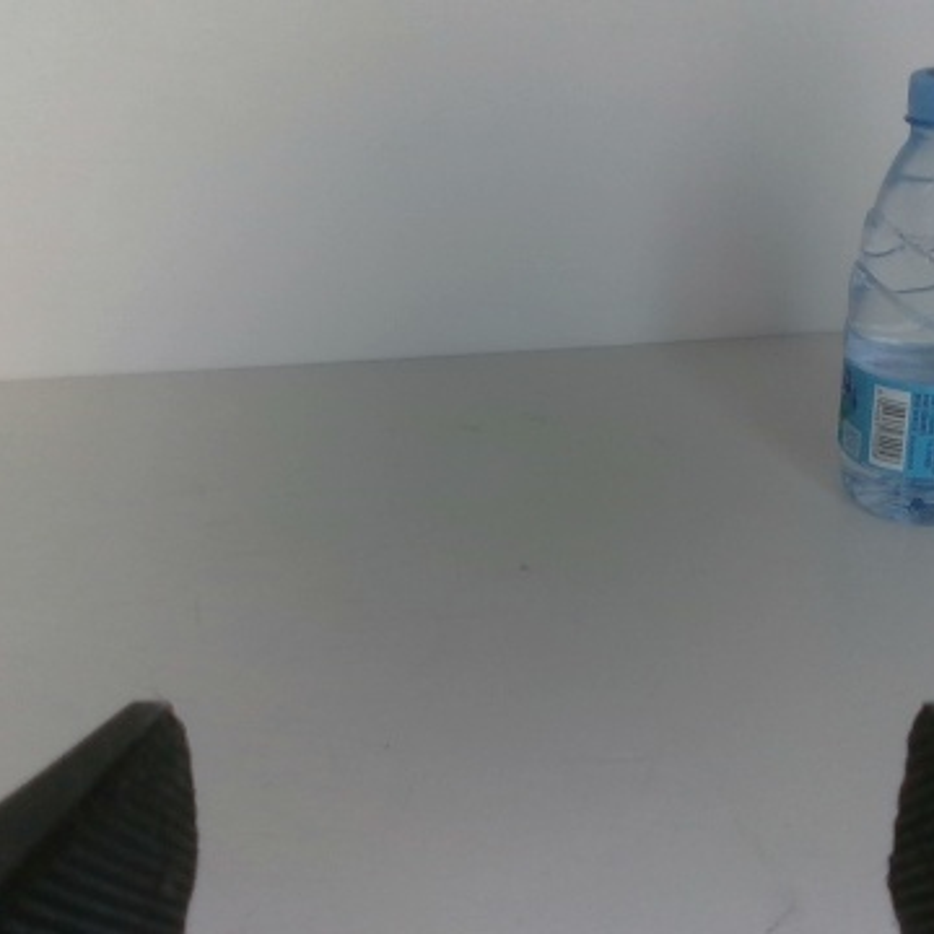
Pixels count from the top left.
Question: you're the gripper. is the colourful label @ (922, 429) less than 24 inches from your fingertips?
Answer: yep

